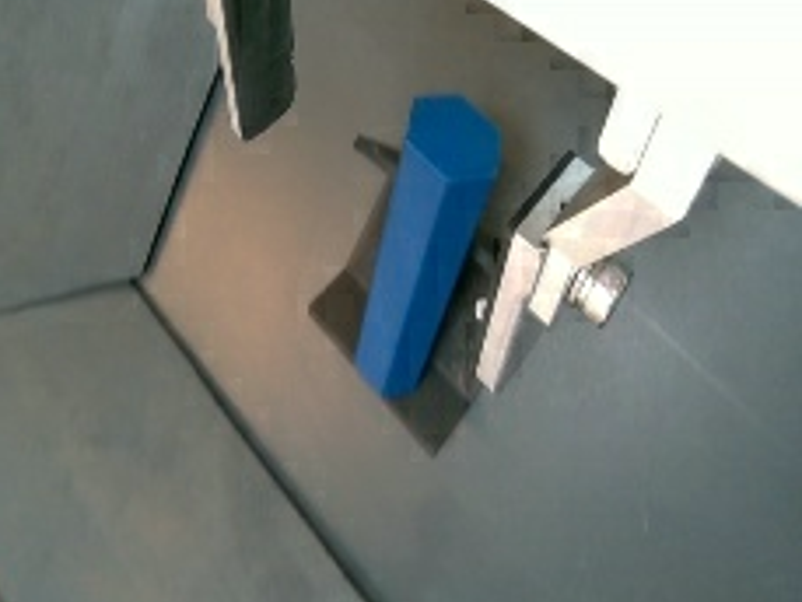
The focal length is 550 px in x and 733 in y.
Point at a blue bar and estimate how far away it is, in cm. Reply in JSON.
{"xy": [453, 159], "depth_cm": 25.5}
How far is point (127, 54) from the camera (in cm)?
44.1
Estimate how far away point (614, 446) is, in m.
0.342
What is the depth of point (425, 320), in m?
0.321
